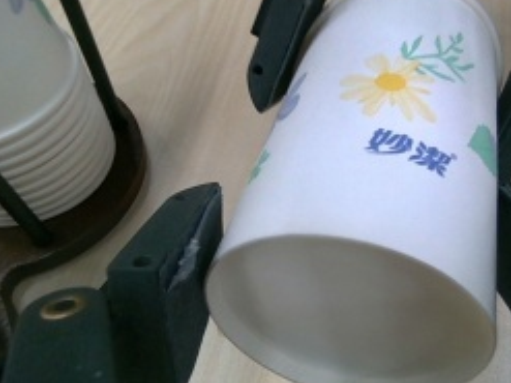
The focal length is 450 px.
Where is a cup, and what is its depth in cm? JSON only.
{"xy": [363, 205], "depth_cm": 7.3}
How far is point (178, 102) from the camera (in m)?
0.246
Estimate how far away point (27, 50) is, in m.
0.142
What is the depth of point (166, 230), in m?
0.075
